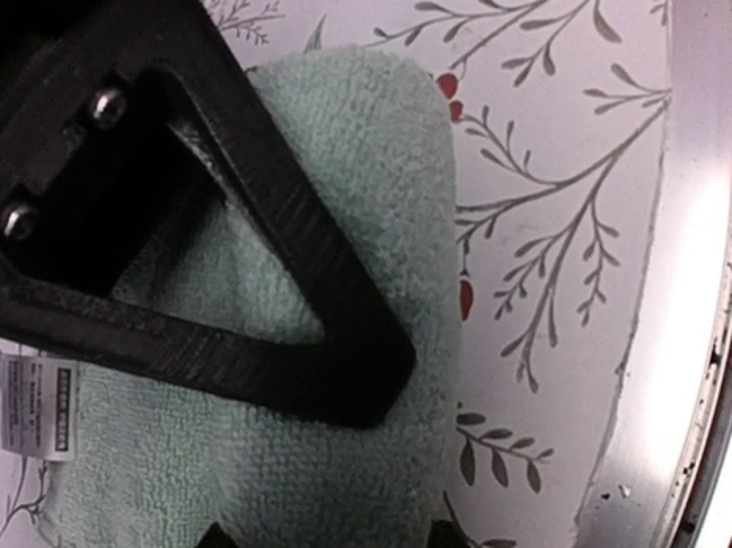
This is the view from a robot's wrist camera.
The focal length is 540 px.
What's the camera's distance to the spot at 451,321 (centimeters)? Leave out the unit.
8.8

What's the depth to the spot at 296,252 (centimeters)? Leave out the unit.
7.9

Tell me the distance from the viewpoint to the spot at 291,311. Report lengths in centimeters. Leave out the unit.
8.1

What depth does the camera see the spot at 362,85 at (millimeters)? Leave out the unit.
84

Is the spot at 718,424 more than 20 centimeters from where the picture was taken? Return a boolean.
False

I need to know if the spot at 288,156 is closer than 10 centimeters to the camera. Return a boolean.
True

